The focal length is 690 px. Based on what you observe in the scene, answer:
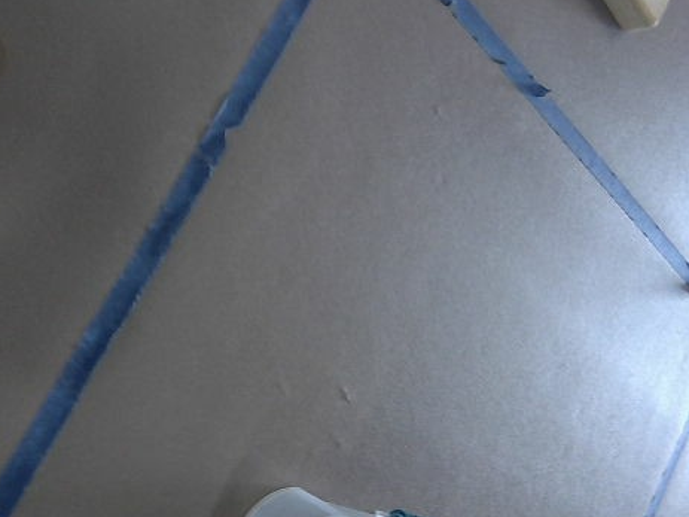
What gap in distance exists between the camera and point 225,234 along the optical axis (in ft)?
0.80

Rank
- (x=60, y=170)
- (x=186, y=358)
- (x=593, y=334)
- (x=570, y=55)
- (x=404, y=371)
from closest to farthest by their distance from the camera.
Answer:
(x=60, y=170) < (x=186, y=358) < (x=404, y=371) < (x=570, y=55) < (x=593, y=334)

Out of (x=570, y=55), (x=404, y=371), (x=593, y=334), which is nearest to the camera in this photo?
(x=404, y=371)

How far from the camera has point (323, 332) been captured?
27.7 centimetres

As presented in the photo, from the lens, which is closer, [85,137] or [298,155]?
[85,137]

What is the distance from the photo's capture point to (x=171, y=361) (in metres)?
0.24

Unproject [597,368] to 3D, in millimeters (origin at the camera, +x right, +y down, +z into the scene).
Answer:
(143, 63, 399)

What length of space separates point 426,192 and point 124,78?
137mm

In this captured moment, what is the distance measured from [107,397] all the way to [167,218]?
63 millimetres

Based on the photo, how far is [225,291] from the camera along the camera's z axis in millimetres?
248

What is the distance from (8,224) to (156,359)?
0.218 ft

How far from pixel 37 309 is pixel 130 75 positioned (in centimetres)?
7.8

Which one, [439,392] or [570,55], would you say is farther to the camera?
[570,55]

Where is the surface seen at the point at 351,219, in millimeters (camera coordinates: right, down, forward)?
(3, -15, 278)

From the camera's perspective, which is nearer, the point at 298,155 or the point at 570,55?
the point at 298,155

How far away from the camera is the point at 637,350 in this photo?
42.1cm

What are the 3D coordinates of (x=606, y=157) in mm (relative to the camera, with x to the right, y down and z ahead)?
(138, -53, 375)

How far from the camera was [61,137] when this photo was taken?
0.679 feet

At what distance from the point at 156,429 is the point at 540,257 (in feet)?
0.69

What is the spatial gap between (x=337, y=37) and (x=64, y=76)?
0.10 metres

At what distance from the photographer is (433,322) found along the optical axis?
0.31 meters

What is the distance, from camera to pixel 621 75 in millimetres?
372

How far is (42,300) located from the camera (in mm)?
209
